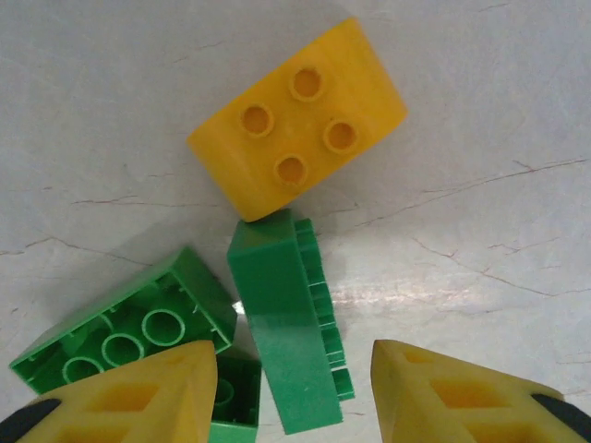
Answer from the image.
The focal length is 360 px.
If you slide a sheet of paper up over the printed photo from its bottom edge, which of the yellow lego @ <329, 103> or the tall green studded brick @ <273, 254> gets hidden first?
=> the tall green studded brick
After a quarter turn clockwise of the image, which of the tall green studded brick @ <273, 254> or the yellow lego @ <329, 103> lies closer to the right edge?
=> the yellow lego
